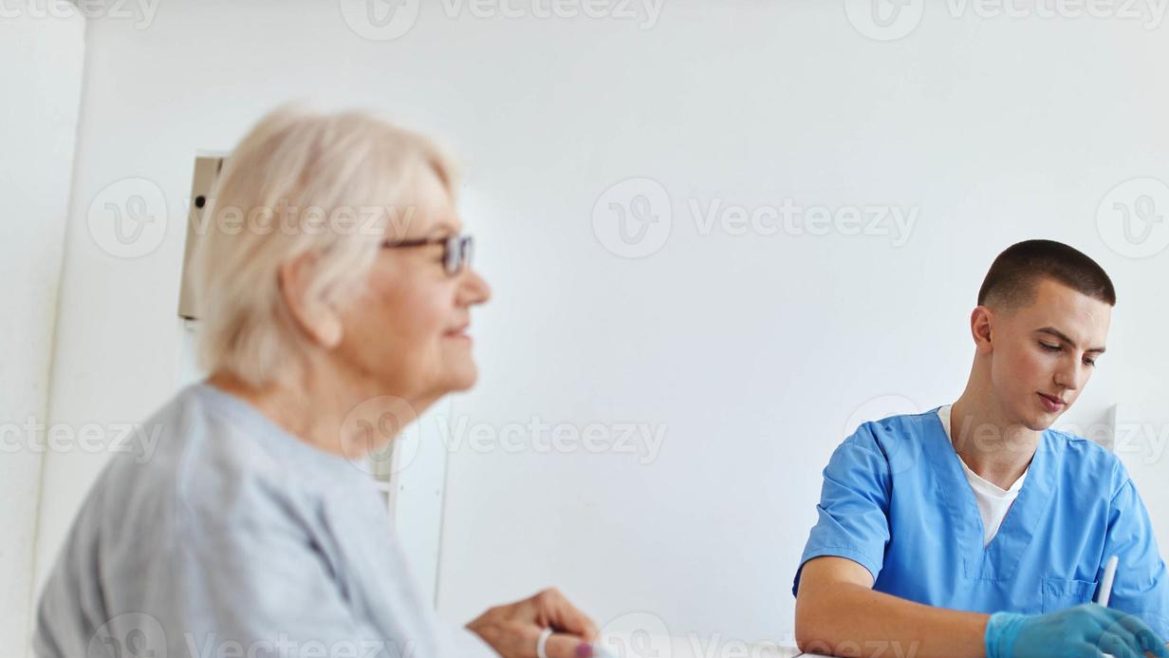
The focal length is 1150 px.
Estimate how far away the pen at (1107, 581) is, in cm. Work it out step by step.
Opposite edges: (1113, 555), (1102, 607)
True span across the line of sight ≈ 7.1 cm
Apparent span = √((1113 - 1102)² + (607 - 555)²) = 53 px
Distance = focal length × true span / apparent span = 1150 × 7.1 / 53 = 154.1 cm
